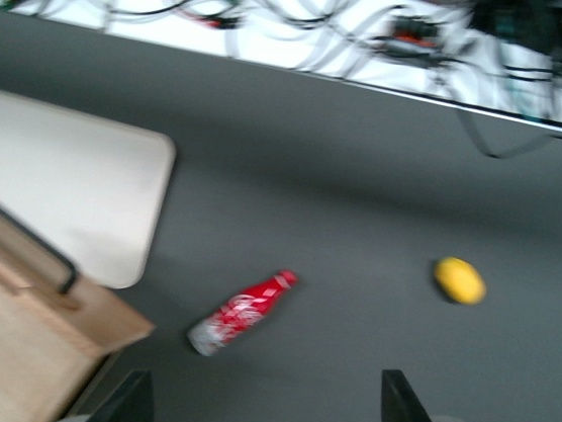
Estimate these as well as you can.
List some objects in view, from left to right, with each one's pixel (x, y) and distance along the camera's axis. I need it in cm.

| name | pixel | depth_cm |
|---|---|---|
| red soda bottle | [243, 311] | 61.2 |
| yellow lemon | [458, 278] | 62.9 |

